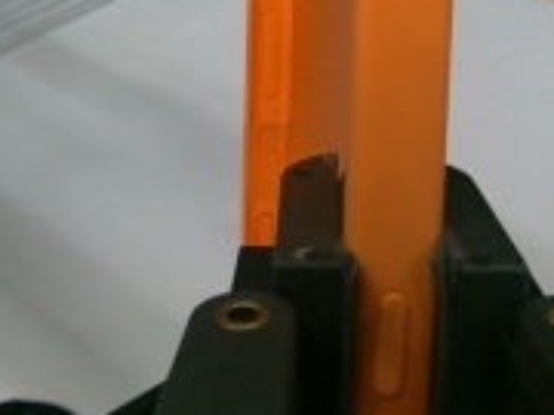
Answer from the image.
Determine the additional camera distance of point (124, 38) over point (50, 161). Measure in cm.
6.2 cm
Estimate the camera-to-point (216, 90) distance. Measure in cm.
29.6 cm
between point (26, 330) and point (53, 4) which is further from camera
point (53, 4)
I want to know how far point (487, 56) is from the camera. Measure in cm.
32.0 cm
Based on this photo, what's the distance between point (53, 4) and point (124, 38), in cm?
4.9 cm
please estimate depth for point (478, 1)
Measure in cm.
36.0 cm
